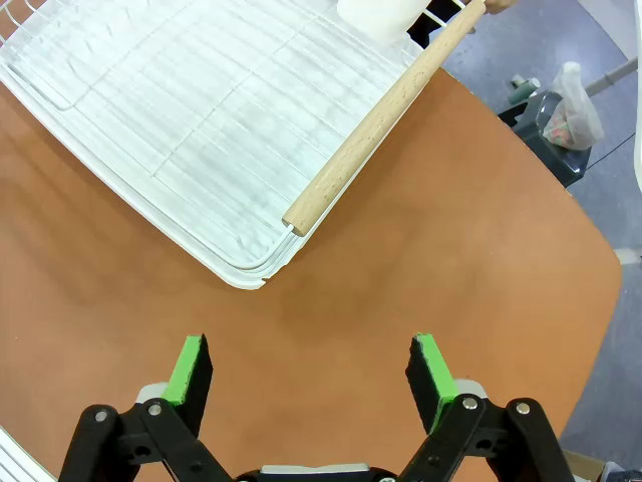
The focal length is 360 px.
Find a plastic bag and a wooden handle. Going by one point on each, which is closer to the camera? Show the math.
Plastic bag: pixel (576, 105), depth ≈ 78.2 cm
Wooden handle: pixel (317, 196), depth ≈ 16.2 cm
Depths: 16.2 < 78.2
Closer to the camera: wooden handle
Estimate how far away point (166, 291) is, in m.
0.271
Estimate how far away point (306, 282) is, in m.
0.291
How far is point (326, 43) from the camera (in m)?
0.320
